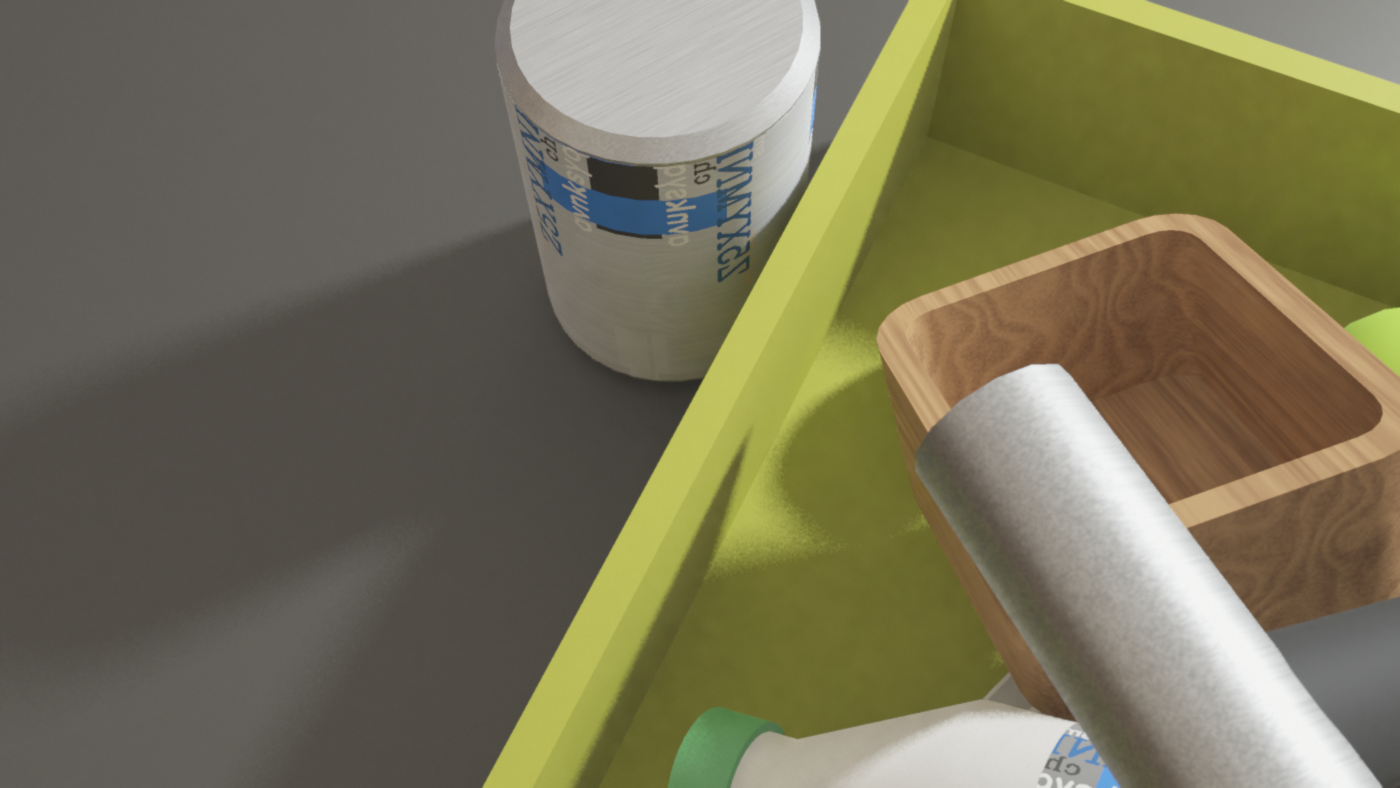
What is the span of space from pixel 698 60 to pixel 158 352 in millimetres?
194

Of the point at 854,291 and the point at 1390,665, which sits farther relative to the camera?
the point at 854,291

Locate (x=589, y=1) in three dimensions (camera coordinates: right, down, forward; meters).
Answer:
(-0.025, -0.089, 0.305)

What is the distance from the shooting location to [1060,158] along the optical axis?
15.72 inches

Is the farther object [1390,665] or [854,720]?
[854,720]

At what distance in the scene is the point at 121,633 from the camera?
1.159 ft

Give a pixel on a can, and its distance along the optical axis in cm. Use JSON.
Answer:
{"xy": [658, 162], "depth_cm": 28.9}

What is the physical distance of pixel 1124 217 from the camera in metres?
0.404

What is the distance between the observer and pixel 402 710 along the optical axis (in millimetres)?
343

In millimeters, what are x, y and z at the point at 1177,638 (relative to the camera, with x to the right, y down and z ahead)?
(60, 31, 168)

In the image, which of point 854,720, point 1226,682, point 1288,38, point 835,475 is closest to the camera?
point 1226,682

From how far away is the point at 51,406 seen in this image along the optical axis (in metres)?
0.384

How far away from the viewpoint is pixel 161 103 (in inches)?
17.05

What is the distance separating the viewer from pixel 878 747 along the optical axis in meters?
0.257

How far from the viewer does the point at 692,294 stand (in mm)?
338

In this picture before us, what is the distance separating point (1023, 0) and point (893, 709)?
0.188 m

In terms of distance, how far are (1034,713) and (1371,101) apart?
0.603ft
